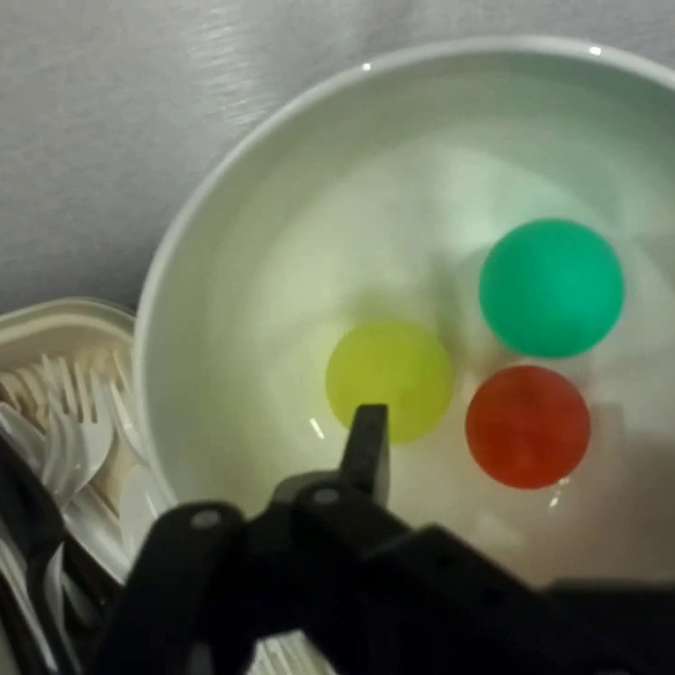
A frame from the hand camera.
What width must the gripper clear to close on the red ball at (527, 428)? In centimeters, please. 3.8 cm
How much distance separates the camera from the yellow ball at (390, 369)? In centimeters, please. 20.4 cm
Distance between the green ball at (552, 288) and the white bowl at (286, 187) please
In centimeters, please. 7.7 cm
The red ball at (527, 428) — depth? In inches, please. 8.1 in
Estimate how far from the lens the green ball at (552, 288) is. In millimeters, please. 193 mm
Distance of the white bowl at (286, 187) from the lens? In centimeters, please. 17.7 cm
